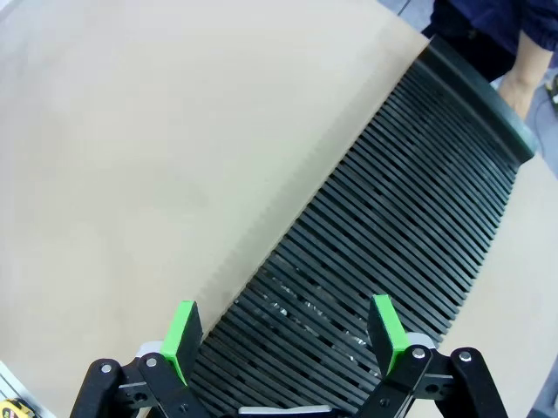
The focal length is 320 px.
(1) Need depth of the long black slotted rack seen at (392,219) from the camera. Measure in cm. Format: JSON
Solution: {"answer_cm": 25.2}
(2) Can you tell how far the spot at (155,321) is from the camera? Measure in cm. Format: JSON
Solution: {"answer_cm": 23.5}
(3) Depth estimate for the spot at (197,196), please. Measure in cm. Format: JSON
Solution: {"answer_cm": 25.5}
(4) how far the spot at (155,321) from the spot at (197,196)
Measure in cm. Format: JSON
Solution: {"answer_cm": 11.0}
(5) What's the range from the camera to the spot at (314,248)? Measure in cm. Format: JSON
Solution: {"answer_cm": 24.1}
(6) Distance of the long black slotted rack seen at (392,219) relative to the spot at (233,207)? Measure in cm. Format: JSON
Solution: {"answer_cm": 13.3}
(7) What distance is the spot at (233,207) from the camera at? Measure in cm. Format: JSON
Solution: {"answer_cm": 25.8}
